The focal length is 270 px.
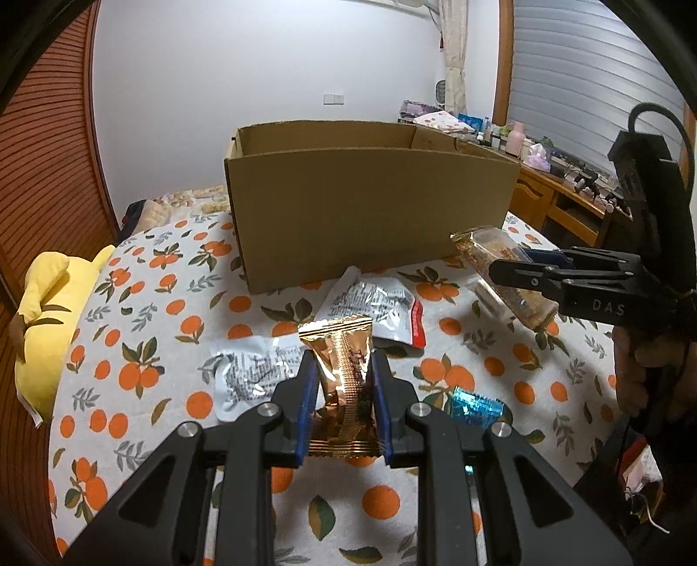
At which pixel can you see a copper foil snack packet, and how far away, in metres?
[344, 383], 0.110 metres

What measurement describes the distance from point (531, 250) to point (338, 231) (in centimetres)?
16.6

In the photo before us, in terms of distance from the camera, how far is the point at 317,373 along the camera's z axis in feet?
0.36

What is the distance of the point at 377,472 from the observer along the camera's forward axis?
0.12 metres

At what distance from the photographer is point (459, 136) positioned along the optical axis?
1.49 metres

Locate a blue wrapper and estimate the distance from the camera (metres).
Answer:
[475,409], 0.141 metres

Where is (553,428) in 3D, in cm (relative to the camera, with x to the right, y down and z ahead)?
(15.4, 10.3, 13.4)

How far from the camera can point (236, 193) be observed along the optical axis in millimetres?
166

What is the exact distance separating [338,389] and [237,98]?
6.810 feet

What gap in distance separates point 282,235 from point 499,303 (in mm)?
212

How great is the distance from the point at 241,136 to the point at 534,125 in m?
1.93

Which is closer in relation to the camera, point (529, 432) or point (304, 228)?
point (529, 432)

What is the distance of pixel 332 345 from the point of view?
0.12 meters

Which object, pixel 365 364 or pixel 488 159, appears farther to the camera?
pixel 488 159

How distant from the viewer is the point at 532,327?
0.512 feet

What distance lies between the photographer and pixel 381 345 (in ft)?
0.64

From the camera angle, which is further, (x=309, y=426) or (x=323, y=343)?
(x=323, y=343)

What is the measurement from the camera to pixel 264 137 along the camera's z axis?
1.089 ft

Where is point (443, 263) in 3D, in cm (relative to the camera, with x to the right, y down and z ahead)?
(10.7, -2.9, 28.2)
